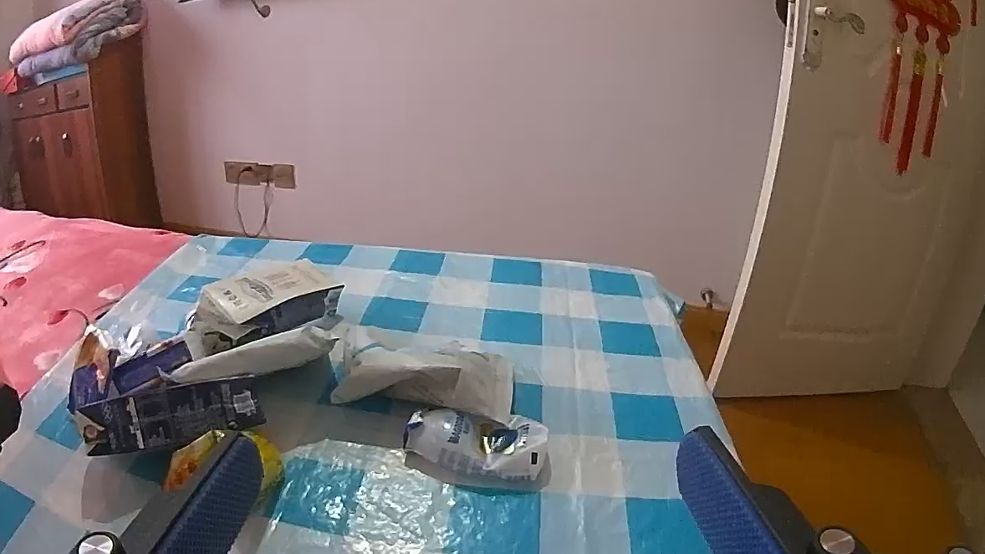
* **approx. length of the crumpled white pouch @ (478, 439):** 9.5 cm
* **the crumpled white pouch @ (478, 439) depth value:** 33.9 cm
